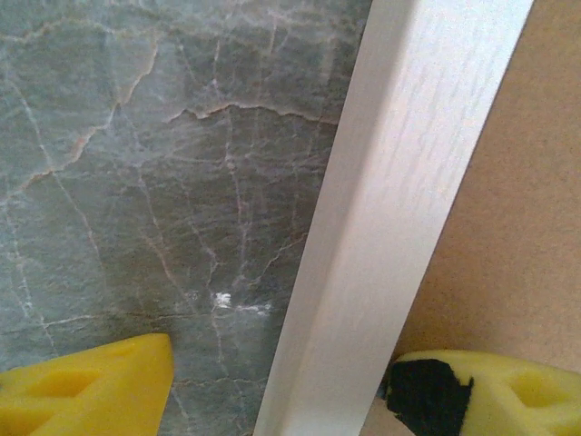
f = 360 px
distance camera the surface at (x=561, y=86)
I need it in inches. 3 inches.
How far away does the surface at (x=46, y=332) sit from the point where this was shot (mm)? 94 millimeters.
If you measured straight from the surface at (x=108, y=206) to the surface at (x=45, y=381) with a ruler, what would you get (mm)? 38 millimeters.
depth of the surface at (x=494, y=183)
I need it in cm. 9 centimeters.
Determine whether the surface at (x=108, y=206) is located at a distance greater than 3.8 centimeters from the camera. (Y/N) Y.
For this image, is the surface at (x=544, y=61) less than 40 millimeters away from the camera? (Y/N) N.
